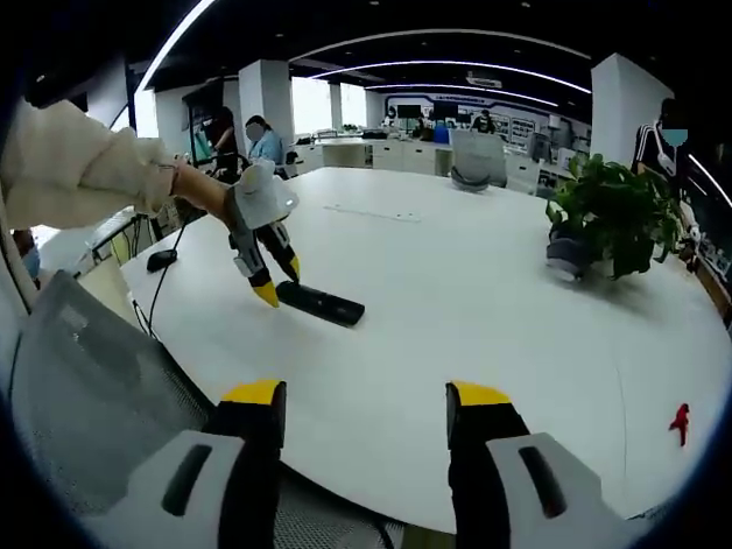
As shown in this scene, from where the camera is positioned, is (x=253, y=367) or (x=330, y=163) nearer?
(x=253, y=367)

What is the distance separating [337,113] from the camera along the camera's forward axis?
4.920 meters

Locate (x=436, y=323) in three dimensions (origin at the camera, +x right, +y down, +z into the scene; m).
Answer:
(0.098, 0.068, 0.329)

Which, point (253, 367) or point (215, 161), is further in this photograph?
point (215, 161)

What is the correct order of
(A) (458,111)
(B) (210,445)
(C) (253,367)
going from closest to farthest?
(B) (210,445) → (C) (253,367) → (A) (458,111)

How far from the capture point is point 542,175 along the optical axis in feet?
6.358

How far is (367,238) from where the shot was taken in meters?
0.546

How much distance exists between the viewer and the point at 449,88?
174.67 inches

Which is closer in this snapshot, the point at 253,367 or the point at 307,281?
the point at 253,367

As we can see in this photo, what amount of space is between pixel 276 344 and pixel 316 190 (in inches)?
29.34

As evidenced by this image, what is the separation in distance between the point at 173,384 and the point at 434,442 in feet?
1.085

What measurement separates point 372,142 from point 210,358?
2.996 m

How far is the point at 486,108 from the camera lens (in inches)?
168.39

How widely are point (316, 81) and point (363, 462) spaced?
6.252 metres

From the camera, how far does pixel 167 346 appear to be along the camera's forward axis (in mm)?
284

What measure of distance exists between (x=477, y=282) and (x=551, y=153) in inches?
133.88

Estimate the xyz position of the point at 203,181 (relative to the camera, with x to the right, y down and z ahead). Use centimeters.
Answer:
(-20.7, -11.9, 24.7)

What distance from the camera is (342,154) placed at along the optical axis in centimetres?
312.1

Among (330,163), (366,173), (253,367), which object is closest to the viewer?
(253,367)

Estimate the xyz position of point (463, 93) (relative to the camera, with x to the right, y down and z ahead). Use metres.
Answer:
(2.341, -4.348, 4.382)

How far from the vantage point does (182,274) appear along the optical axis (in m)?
0.457

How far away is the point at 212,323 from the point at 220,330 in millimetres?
27

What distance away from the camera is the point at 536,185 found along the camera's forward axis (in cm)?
190.0
